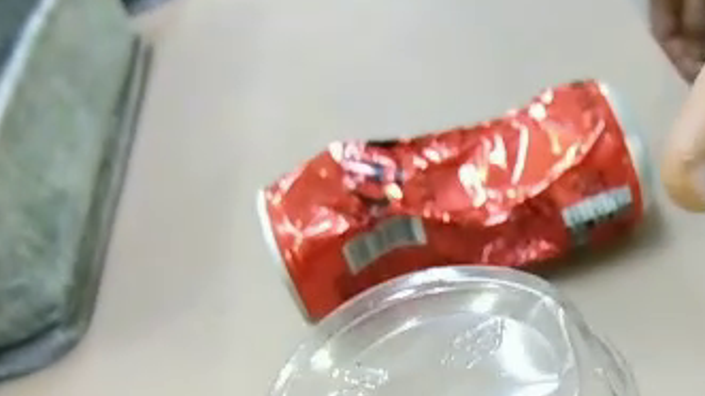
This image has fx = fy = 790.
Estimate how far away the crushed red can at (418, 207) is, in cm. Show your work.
True size ≈ 12.4 cm
Edges: (269, 246), (647, 150)
Size in the image = √((647 − 269)² + (246 − 150)²) = 390 px
Distance from the camera = focal length × true size ÷ size in the image = 790 × 12.4 ÷ 390 = 25.1 cm
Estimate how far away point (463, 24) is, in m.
0.411
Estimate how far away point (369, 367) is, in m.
0.136
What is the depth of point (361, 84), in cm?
38.9
